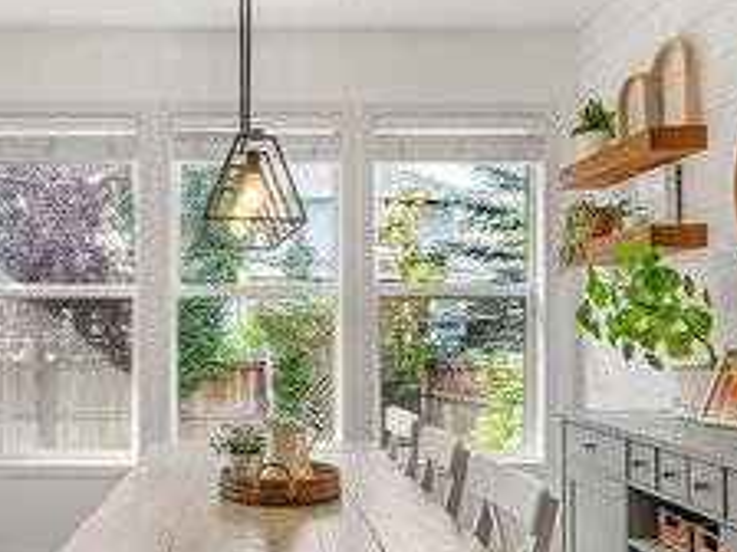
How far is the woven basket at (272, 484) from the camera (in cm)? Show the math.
Edge pixels: (218, 490), (342, 482)
Actual size: about 29.5 cm
Size in pixels = sqrt((342 - 218)^2 + (490 - 482)^2) = 124 px
Focal length: about 1030 px
Distance = focal length * actual size / size in pixels = 1030 * 29.5 / 124 = 245.0 cm
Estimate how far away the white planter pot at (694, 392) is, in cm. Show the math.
Edge pixels: (691, 366), (691, 418)
Actual size: about 17.2 cm
Size in pixels = 418 - 366 = 52 px
Distance = focal length * actual size / size in pixels = 1030 * 17.2 / 52 = 340.7 cm
